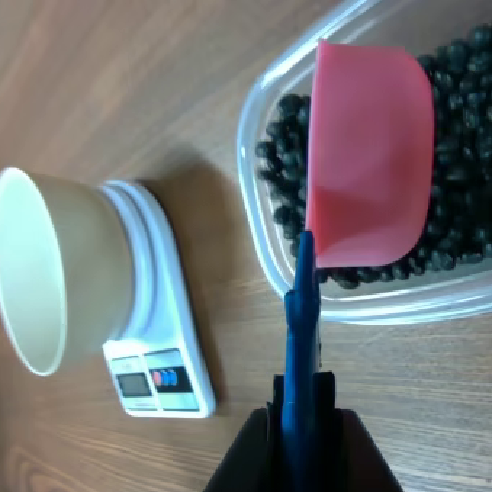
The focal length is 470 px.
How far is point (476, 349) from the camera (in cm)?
23.4
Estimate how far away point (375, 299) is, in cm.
19.1
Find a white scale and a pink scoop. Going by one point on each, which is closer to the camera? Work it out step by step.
White scale: at (156, 362), depth: about 41.4 cm
Pink scoop: at (372, 118), depth: about 13.3 cm
Compare the depths: 13.3 < 41.4
Answer: pink scoop
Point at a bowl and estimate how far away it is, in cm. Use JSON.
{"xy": [410, 23], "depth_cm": 18.4}
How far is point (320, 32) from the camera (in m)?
0.183
